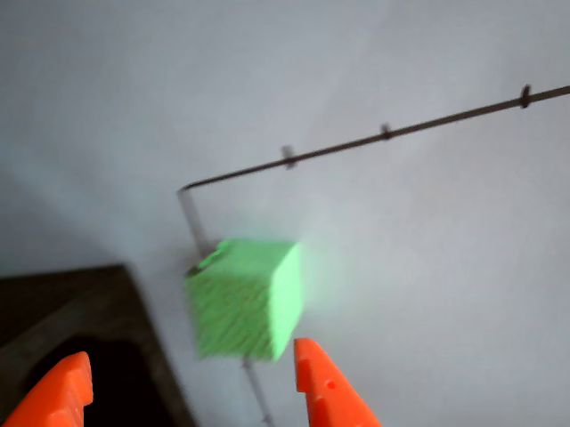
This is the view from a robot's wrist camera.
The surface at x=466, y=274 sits 11.7 cm from the camera.
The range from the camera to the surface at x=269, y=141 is 12.5 cm.
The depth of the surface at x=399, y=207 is 11.7 cm.
